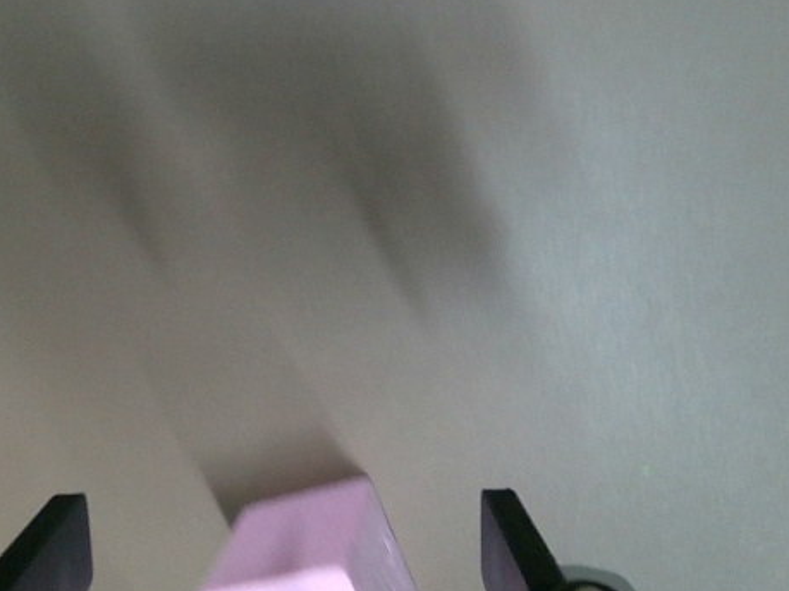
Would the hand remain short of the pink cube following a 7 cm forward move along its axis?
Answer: no
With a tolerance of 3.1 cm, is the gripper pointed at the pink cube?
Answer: no
